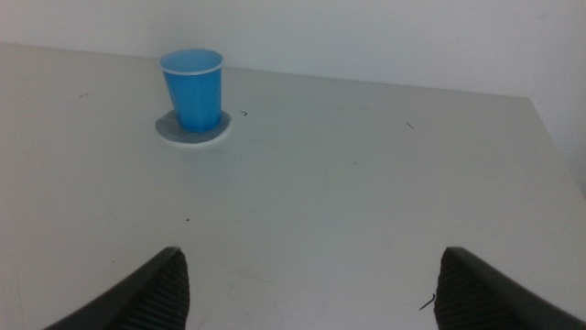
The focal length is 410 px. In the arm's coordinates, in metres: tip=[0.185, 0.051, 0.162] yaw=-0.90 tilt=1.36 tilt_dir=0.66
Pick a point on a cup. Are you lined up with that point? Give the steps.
Cup: pixel (189, 67)
Where the gripper would land if it went straight down: below the image
Error right in the image: about -0.122 m
Error up in the image: about 0.372 m
Image right, in the arm's axes = (cos(yaw), sin(yaw)) = (cos(-0.90), sin(-0.90)) = (0.622, -0.783)
Image up, in the arm's axes = (-sin(yaw), cos(yaw)) = (0.783, 0.622)
Move = error right * image right + error up * image up = -0.122 * (0.622, -0.783) + 0.372 * (0.783, 0.622) = (0.215, 0.327) m
Target = tip + move = (0.185, 0.051) + (0.215, 0.327) = (0.400, 0.378) m
Distance to move = sqrt(0.215^2 + 0.327^2) = 0.391 m
Lined up (within 0.02 m)? 0.391 >= 0.02, so no
